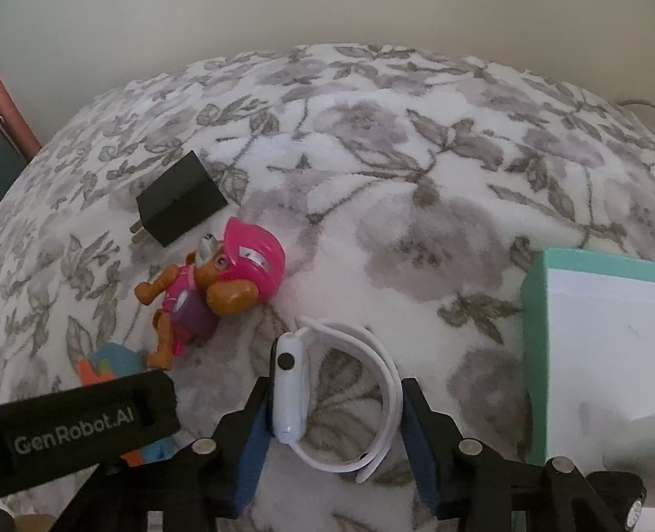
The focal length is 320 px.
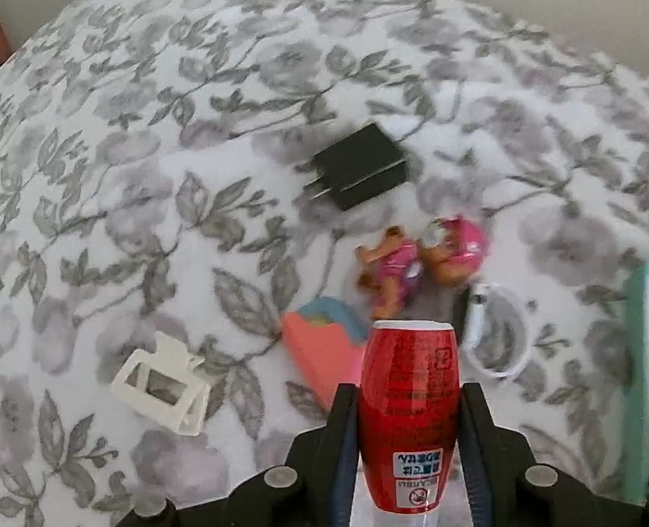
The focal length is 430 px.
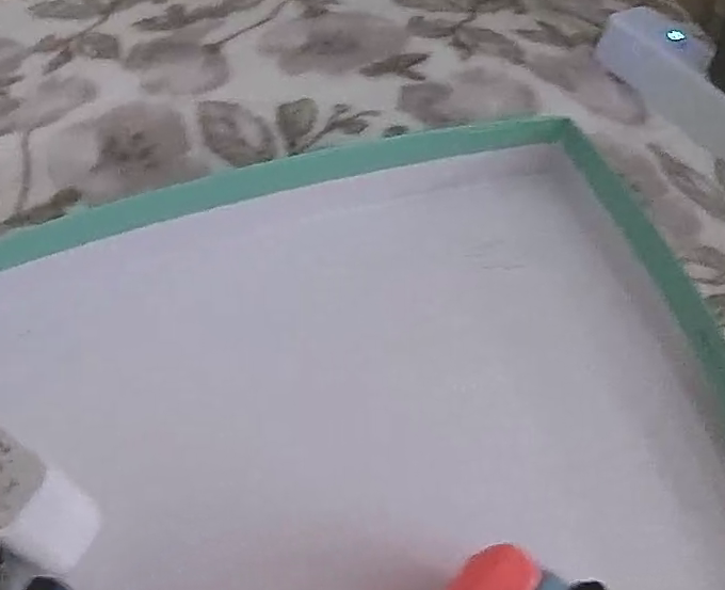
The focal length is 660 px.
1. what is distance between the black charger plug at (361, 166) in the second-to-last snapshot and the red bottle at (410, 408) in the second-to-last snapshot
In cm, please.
approximately 20.1 centimetres
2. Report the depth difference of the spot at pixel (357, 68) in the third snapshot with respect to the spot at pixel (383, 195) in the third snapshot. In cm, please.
approximately 6.0 centimetres
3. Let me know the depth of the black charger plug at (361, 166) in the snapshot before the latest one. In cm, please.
approximately 27.4 centimetres
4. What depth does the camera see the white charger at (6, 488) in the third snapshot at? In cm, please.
approximately 14.0 centimetres
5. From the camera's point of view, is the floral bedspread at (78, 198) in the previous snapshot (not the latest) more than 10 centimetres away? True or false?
true
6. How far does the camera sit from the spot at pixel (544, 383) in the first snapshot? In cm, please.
approximately 8.5 centimetres
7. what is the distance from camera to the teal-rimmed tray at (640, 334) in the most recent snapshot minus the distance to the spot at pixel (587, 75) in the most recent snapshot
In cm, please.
approximately -9.9 centimetres
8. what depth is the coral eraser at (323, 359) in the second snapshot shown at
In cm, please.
approximately 22.4 centimetres
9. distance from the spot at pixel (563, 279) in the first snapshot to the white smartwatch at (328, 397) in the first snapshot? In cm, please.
approximately 11.7 centimetres
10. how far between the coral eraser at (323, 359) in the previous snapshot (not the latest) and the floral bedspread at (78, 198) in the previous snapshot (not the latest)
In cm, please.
approximately 25.6 centimetres
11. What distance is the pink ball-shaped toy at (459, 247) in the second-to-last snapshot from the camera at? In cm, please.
approximately 23.2 centimetres
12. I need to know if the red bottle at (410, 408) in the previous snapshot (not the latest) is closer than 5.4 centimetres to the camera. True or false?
false
